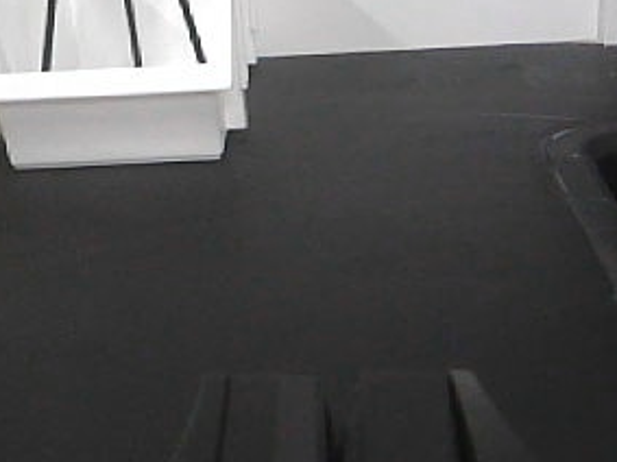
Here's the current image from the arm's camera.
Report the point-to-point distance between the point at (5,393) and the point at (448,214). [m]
0.247 m
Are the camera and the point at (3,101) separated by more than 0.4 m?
yep
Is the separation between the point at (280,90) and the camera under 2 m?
yep
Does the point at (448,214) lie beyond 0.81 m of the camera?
nope
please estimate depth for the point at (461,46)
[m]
0.846 m
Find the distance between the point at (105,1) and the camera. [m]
0.752 m
